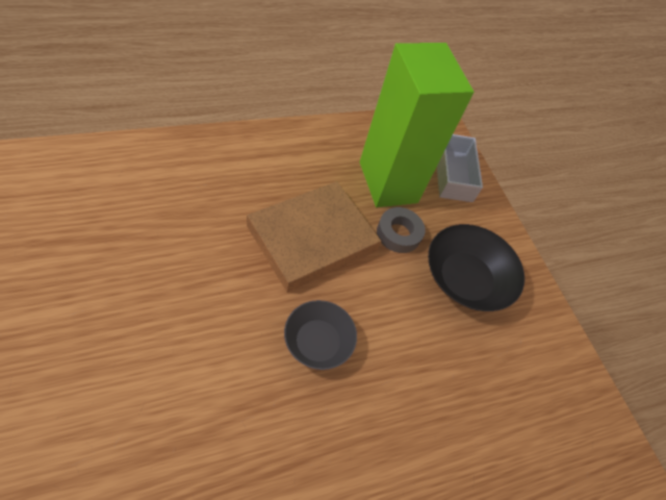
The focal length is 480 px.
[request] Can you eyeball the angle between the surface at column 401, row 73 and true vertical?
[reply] around 0 deg
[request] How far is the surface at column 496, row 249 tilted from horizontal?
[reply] around 46 deg
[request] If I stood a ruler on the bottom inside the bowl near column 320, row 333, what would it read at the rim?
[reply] around 2 cm
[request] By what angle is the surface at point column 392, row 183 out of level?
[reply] around 90 deg
